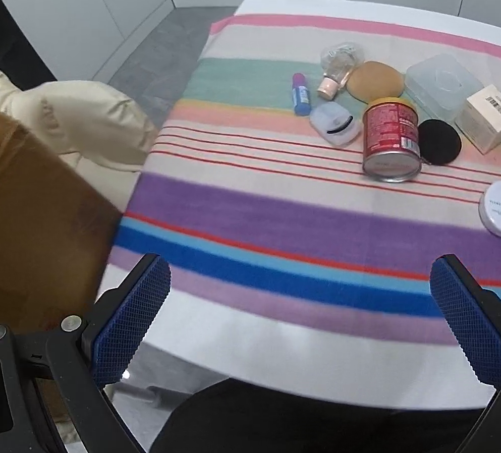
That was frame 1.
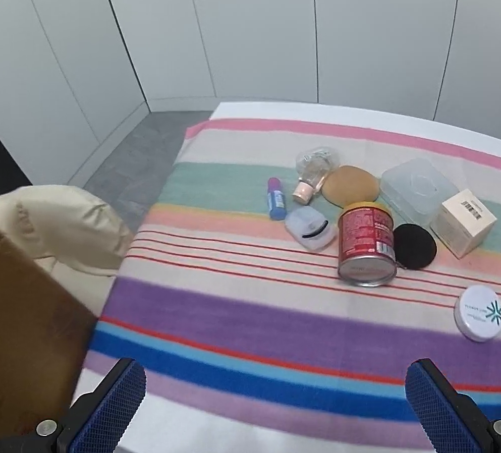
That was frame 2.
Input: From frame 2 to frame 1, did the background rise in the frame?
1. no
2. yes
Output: 2.
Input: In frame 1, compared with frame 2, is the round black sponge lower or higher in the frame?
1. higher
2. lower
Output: 1.
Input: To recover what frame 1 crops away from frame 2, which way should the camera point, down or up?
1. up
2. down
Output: 1.
